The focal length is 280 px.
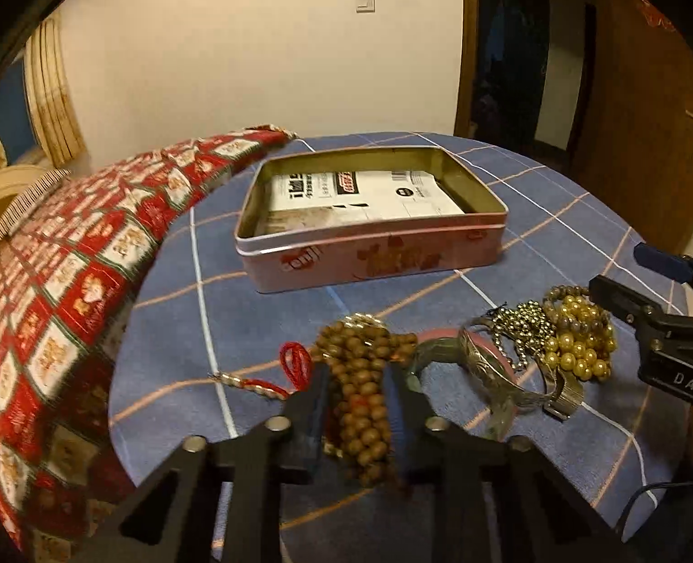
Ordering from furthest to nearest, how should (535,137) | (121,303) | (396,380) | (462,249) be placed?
(535,137) → (121,303) → (462,249) → (396,380)

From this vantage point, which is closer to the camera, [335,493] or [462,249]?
[335,493]

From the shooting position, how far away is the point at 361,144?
0.396 metres

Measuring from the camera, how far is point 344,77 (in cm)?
111.2

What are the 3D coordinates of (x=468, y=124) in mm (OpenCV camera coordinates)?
(594, -792, 1133)

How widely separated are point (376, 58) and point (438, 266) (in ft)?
4.340

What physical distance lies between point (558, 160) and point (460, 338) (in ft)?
11.261

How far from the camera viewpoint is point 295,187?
0.289m

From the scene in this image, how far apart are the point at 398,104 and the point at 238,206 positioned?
124.2 cm

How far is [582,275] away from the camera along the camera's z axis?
19.2 cm

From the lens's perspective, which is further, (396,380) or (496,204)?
(496,204)

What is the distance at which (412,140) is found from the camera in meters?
0.406

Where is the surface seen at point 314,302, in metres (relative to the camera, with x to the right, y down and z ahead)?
(-0.022, 0.014, 0.192)

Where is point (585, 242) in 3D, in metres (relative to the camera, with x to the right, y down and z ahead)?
(0.264, -0.049, 0.224)

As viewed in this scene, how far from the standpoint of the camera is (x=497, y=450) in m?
0.060

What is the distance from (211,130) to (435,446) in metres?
1.951

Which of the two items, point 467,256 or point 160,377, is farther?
point 467,256

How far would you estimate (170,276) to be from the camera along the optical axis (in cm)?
20.7

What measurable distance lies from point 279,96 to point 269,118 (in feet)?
0.490

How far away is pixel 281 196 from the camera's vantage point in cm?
28.2

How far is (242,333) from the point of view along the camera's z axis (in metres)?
0.170

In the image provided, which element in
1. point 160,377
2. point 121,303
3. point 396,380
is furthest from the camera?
point 121,303

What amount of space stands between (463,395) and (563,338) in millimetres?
78
